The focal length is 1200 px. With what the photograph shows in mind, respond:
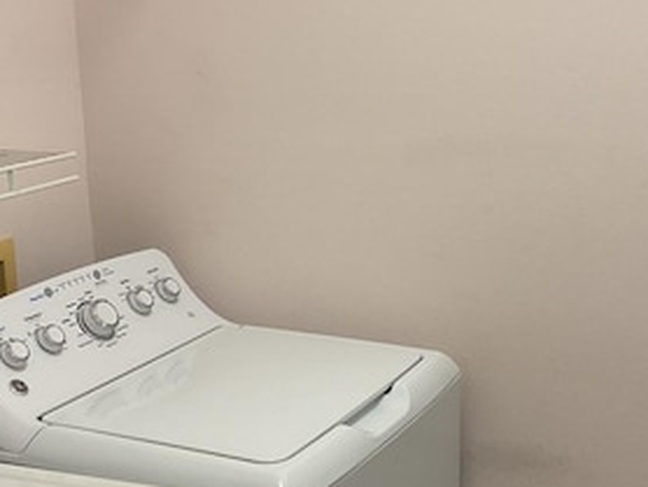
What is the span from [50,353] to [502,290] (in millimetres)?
736

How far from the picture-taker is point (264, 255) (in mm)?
2176

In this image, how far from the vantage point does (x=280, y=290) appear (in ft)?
7.14

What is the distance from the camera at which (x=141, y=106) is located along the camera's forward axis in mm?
2222

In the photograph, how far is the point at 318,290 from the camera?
2143 mm

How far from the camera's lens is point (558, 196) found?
6.32 ft

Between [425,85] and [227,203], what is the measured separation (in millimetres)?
444

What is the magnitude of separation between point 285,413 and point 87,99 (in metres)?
0.85

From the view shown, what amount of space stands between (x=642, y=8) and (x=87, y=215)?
110cm

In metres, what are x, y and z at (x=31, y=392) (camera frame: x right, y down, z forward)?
(-0.43, 0.22, 1.78)

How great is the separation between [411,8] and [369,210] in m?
0.35

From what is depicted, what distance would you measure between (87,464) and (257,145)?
2.32ft

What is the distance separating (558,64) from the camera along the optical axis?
188 centimetres

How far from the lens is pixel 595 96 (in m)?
1.87

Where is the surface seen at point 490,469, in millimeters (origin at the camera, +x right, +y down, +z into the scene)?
(291, 394, 2071)

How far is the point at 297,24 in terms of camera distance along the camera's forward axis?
2.06 meters

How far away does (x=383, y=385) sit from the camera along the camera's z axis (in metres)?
1.84

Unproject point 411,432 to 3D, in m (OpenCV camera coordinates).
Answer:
(0.13, 0.29, 1.82)
